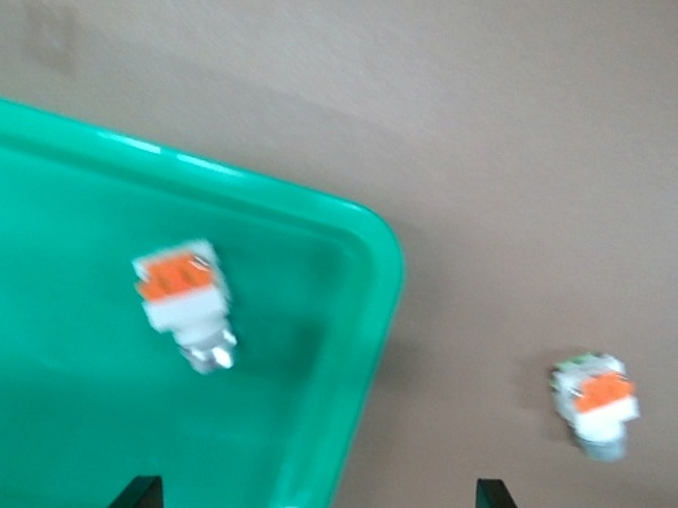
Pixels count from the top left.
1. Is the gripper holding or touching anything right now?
No, the gripper's jaws don't appear to be holding or touching anything.
2. From this vantage point, how far off is the table @ [592, 404], in mm? Just the number.
300
3. Compute the depth of the spot at pixel [397, 349] in camera coordinates. I need it in mm. Just the number.
308
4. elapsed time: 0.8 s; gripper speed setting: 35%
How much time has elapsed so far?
So far, 0.8 s has elapsed.
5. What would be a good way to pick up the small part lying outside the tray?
Line the jaws up on either side of its white body, close them gently, and lift it straight up.
6. How far is the spot at pixel [254, 170] from where the picture was taken, in mm? Just the number.
277
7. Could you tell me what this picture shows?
A blurry view from above shows a green tray on a plain beige-grey surface, with one small white-and-orange part inside the tray and a similar one lying outside it to the right.
